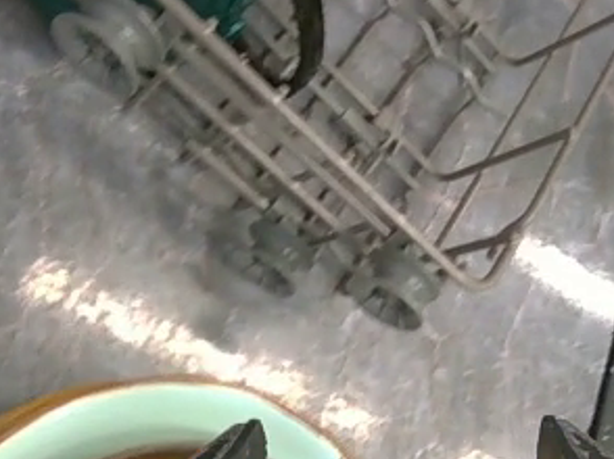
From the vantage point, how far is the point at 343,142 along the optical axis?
0.39 metres

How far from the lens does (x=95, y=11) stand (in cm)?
25.7

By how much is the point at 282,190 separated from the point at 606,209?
0.21 meters

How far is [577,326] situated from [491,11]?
0.588ft

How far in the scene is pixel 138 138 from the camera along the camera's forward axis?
34.2 centimetres

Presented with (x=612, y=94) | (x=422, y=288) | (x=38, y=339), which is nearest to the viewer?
(x=422, y=288)

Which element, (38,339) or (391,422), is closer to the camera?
(38,339)

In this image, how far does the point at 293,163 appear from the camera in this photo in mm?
374

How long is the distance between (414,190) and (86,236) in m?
0.16

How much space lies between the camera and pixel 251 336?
34.9cm

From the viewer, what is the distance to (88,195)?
329 mm

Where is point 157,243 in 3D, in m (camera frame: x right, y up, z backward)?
(-0.059, -0.006, -0.338)

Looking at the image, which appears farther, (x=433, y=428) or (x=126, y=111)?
(x=433, y=428)

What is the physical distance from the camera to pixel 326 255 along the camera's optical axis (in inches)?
14.71

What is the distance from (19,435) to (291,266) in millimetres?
113

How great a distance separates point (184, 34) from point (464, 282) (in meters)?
0.12

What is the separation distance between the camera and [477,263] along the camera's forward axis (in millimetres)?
416

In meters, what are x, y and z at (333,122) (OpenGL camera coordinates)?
(0.013, 0.049, -0.389)

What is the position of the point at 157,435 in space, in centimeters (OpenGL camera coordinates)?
(-5.2, -7.2, -28.7)

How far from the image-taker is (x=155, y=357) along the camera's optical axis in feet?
1.07

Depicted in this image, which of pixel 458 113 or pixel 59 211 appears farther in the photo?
pixel 458 113

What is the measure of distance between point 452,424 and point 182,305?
5.78 inches

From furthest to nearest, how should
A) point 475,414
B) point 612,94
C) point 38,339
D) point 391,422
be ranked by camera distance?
point 612,94 > point 475,414 > point 391,422 > point 38,339
